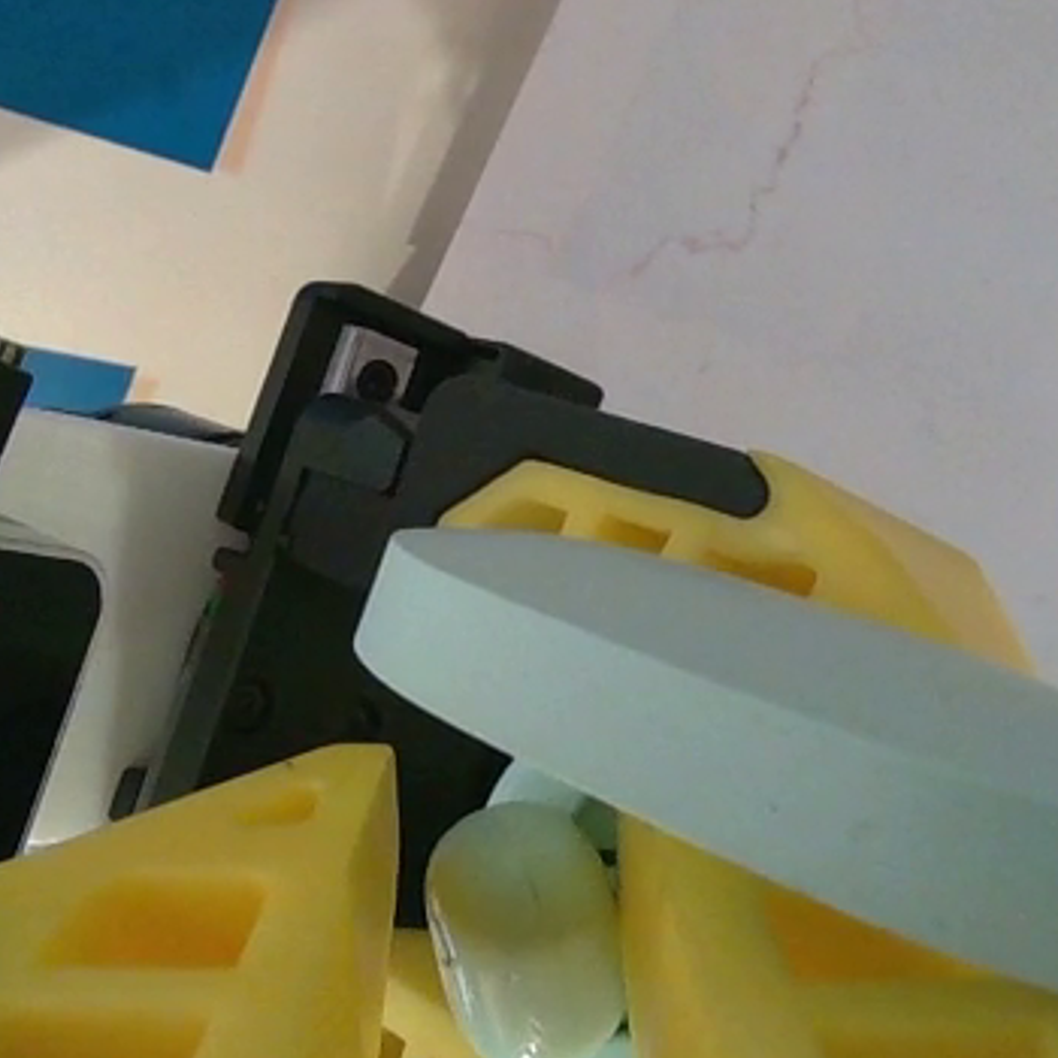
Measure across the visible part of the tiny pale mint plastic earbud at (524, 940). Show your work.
Physical size ≈ 1.4 cm
Opposite edges: (441, 961), (614, 918)
Size in pixels = √((614 − 441)² + (961 − 918)²) = 178 px
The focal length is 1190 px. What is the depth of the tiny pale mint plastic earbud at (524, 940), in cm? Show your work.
Depth = focal length × physical size ÷ size in pixels = 1190 × 1.4 ÷ 178 = 9.4 cm
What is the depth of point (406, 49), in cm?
68.2
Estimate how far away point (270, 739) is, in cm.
13.6
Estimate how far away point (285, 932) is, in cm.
6.3
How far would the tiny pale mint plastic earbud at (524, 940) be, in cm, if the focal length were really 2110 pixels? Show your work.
Depth = focal length × physical size ÷ size in pixels = 2110 × 1.4 ÷ 178 = 16.6 cm
